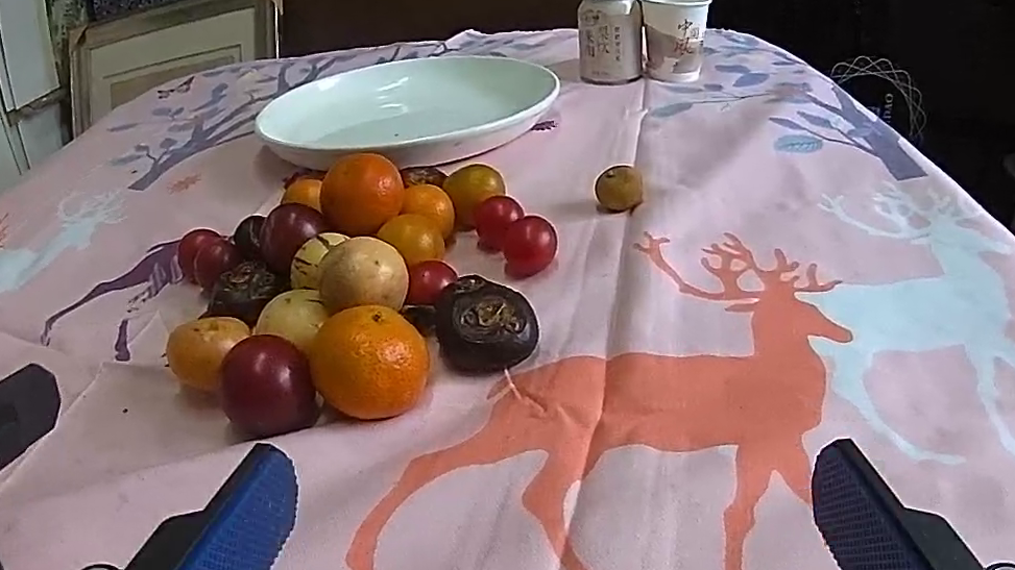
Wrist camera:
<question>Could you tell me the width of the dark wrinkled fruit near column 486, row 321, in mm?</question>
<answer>42 mm</answer>
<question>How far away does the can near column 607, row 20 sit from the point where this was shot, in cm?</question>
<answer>59.0 cm</answer>
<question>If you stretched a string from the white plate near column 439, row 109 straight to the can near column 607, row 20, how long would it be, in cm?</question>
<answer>18.5 cm</answer>
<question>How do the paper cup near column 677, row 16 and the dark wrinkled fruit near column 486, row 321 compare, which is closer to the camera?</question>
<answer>the dark wrinkled fruit</answer>
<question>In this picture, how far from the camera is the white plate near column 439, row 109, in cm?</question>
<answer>55.8 cm</answer>
